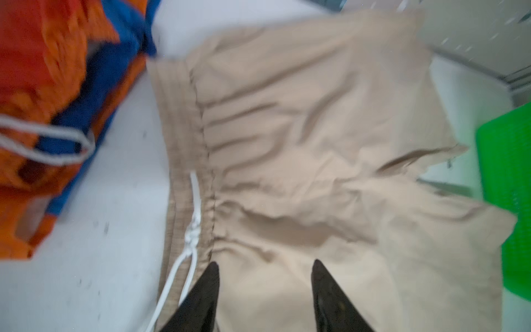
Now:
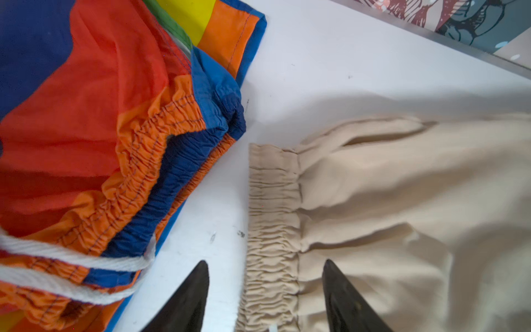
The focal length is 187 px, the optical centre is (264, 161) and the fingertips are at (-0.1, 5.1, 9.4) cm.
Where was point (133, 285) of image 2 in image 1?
[78, 155]
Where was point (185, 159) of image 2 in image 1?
[108, 68]
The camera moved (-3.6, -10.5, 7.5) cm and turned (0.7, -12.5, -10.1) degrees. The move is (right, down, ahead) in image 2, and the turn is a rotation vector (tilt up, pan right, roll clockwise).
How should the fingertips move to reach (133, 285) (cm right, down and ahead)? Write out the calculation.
In image 1: (78, 155)
Lens distortion: small
Corrected for the turn = (78, 155) rotated by (-0.7, 12.5, 10.1) degrees = (148, 134)
Shift in y = 134 - 285 = -151 px
Pixels from centre = 134 - 161 = -27 px
Depth = (focal length * move down - pixels from centre * move ahead) / shift = (187 * (-10.5) - (-27) * 7.5) / (-151) = (-1963.5 - (-202.5)) / (-151) = -1761 / (-151) = 11.7 cm
Right of the camera ~ -8.3 cm
Down from the camera ~ 7.2 cm
Offset = (right, down, depth) - fingertips = (-8.3, 7.2, 11.7) - (-0.1, 5.1, 9.4) = (-8.2, 2.1, 2.3) cm
Between the fingers? no
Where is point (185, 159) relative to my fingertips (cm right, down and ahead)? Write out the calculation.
In image 1: (108, 68)
Lens distortion: small, but non-square pixels can throw off triangulation
Estimated depth ~ 13.9 cm
Right of the camera = (x - centre x) * depth / focal length = (185 - 264) * 13.9 / 187 = -5.9 cm
Down from the camera = (y - centre y) * depth / focal length = (159 - 161) * 13.9 / 187 = -0.1 cm
Offset = (right, down, depth) - fingertips = (-5.9, -0.1, 13.9) - (-0.1, 5.1, 9.4) = (-5.8, -5.2, 4.5) cm
Between the fingers? no
